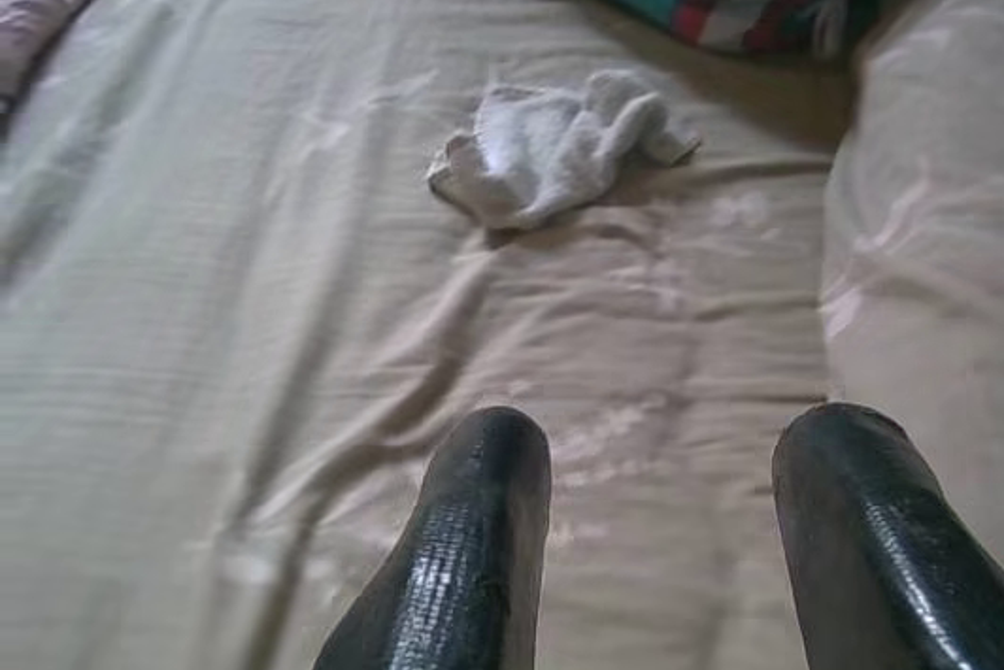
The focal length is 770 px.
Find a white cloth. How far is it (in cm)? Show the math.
Position in the image: (542, 151)
Edge pixels: (437, 192), (657, 92)
Apparent size = √((657 - 437)² + (192 - 92)²) = 242 px
Physical size ≈ 18.1 cm
Depth = focal length · physical size / apparent size = 770 · 18.1 / 242 = 57.6 cm
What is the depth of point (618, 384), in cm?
46.1
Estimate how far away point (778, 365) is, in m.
0.466
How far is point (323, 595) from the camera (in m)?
0.374
